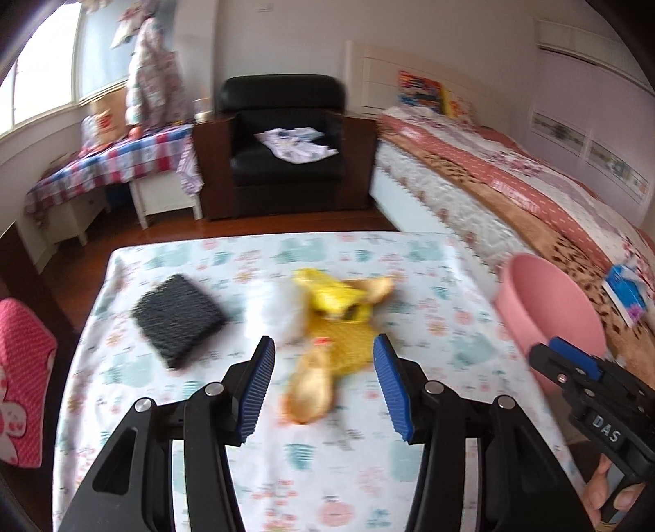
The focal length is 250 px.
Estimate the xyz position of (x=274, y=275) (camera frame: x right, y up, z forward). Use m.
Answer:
(-0.061, 0.003, 0.290)

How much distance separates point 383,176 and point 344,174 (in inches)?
8.08

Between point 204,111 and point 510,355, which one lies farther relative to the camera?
point 204,111

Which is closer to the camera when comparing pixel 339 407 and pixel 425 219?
pixel 339 407

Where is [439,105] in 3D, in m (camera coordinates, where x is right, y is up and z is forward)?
(0.861, 1.318, 1.450)

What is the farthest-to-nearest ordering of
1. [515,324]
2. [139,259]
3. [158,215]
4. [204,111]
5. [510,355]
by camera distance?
[158,215]
[204,111]
[139,259]
[515,324]
[510,355]

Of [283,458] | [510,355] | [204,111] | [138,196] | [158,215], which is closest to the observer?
[283,458]

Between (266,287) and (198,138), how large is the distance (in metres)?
1.12

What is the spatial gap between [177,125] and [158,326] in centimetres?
143.1

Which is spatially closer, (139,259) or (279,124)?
(139,259)

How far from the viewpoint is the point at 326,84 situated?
1.33 meters

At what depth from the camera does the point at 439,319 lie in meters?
0.26

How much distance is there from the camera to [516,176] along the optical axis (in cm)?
56.5

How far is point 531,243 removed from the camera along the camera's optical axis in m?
0.48

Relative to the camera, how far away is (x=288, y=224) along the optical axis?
1.28 metres

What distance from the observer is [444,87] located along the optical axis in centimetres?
141.6

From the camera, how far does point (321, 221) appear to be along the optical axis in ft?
4.31

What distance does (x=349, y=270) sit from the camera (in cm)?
30.7

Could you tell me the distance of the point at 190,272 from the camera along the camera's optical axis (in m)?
0.28

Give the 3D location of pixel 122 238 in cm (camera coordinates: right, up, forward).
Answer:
(-120.4, 23.3, 111.8)

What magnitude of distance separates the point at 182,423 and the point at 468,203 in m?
0.87

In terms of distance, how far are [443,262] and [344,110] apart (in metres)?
1.61

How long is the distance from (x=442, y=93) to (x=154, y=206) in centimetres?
217.1
